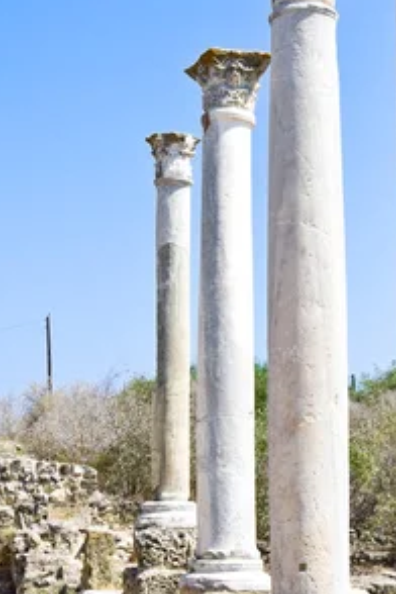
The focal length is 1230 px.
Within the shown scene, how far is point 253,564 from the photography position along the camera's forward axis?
480 inches

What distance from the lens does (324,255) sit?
30.6 feet

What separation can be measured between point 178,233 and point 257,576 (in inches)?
255

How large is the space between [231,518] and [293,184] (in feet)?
13.1

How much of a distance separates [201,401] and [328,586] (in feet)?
12.5

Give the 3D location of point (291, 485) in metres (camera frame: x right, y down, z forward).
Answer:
(0.69, 1.38, 8.97)

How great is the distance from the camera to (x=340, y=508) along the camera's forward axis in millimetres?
9021

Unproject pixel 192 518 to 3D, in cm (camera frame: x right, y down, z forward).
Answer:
(-6, 289, 1617)

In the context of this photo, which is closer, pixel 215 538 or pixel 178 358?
pixel 215 538

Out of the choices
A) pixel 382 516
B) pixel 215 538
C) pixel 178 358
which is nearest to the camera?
pixel 215 538

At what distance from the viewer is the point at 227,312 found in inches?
492

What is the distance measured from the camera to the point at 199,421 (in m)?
12.4

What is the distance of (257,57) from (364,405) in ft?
108

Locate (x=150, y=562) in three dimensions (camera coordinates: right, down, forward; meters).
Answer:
(-0.60, 3.40, 15.89)

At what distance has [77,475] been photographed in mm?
25578

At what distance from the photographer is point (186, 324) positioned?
17240 mm

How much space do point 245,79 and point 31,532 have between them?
11317 millimetres

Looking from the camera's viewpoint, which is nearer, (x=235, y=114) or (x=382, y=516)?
(x=235, y=114)

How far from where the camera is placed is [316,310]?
30.3ft

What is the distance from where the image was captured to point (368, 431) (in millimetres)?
33640

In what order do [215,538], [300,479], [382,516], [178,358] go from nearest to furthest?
[300,479], [215,538], [178,358], [382,516]

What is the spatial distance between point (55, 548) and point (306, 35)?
1399 centimetres

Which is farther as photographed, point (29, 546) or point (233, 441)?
point (29, 546)
